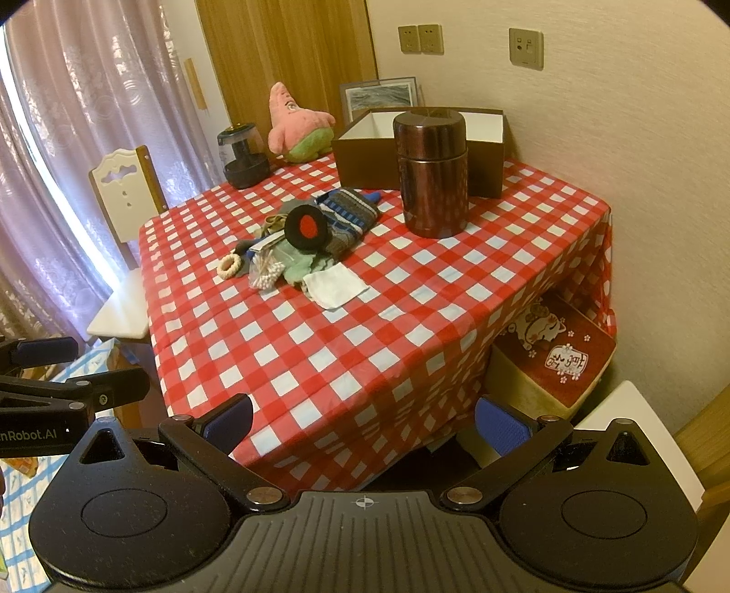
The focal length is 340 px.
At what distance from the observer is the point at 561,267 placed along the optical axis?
1.754 ft

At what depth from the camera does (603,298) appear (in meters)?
0.66

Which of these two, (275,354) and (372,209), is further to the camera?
(372,209)

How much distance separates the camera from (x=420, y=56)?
750 millimetres

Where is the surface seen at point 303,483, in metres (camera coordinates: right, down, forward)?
(-0.081, 0.229, 0.415)

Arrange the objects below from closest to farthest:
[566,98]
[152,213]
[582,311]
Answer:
1. [566,98]
2. [582,311]
3. [152,213]

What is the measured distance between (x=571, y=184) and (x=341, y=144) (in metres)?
0.50

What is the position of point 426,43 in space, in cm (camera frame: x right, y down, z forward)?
(17.1, -73.1, 70.1)

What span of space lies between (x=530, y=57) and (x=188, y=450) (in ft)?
2.71

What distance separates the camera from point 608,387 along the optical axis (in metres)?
0.76

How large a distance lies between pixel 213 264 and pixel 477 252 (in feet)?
1.55

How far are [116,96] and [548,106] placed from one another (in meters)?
1.71

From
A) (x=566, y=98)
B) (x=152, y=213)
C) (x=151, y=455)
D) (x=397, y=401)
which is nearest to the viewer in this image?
(x=151, y=455)

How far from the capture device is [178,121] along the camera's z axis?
132.4cm

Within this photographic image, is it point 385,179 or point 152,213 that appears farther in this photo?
point 152,213

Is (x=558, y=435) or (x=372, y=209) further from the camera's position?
(x=372, y=209)

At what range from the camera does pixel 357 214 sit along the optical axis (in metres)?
0.58

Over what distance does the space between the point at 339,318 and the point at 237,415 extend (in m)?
0.34

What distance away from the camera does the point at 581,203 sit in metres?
0.56

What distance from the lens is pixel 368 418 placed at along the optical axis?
39.4 centimetres

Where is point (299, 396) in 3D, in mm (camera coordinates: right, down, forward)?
(-73, 95, 378)

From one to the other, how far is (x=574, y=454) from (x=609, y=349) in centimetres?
70.4

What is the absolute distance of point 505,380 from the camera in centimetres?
67.3
